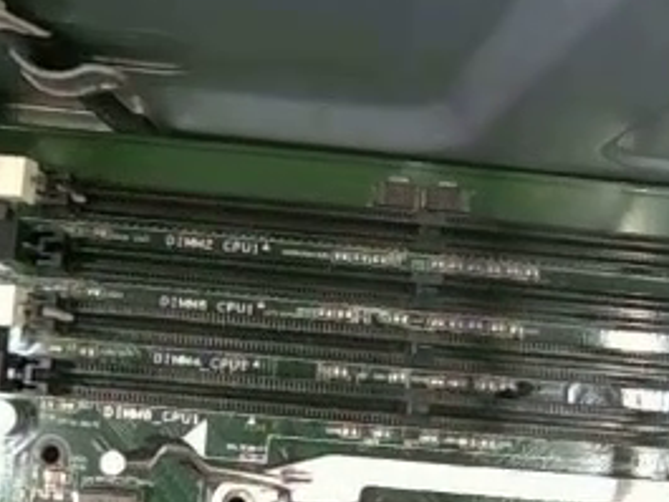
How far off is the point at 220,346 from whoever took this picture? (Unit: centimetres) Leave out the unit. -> 17.1
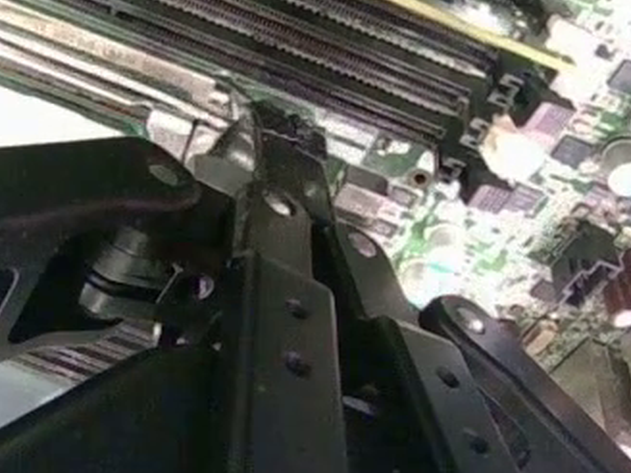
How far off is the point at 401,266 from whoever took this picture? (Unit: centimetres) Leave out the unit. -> 18.8
